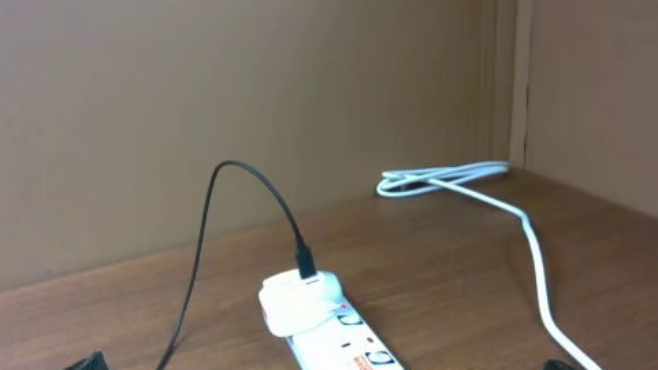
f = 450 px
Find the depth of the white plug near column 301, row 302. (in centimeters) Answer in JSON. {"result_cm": 36.6}
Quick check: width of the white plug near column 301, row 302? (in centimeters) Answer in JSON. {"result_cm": 6.9}
